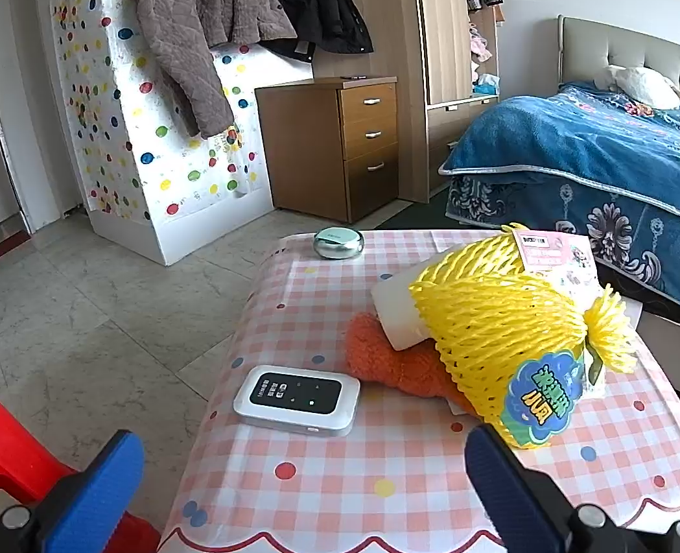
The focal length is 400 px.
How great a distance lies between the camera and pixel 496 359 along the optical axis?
9.47 inches

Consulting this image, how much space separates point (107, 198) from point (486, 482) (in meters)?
1.879

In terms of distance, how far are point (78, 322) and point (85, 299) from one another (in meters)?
0.163

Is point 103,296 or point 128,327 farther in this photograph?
point 103,296

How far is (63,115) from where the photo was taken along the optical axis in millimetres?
1536

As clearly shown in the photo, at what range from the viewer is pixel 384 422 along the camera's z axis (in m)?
0.293

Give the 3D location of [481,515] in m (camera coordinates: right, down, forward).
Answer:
(0.098, 0.152, 0.216)

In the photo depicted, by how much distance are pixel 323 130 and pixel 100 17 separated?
962mm

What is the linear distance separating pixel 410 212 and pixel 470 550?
159.8 centimetres

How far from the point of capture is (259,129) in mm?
1662

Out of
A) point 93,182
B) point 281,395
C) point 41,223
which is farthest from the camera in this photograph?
point 41,223

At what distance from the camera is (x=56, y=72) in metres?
1.394

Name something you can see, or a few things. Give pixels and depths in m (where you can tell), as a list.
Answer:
- dark screen (297, 398): 0.299 m
- round blue-and-green label (542, 399): 0.226 m
- small round pale-green case (338, 242): 0.523 m
- roll (395, 308): 0.321 m
- pink printed header card (553, 256): 0.298 m
- blue floral blanket (660, 164)

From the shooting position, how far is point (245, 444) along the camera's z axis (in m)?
0.279

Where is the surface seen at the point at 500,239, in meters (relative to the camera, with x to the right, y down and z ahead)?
(0.129, -0.032, 0.305)

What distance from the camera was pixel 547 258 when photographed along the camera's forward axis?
0.968 ft

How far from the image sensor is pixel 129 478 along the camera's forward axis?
0.088 m

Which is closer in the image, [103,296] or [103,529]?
[103,529]
